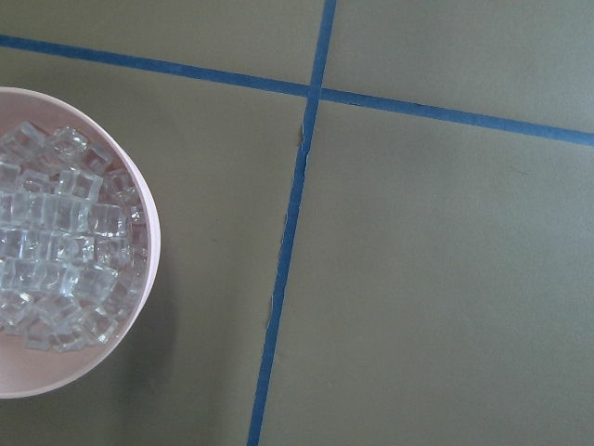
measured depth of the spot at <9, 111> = 30 cm
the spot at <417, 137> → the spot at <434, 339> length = 17 cm
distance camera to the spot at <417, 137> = 37 cm
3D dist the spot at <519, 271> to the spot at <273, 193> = 22 cm
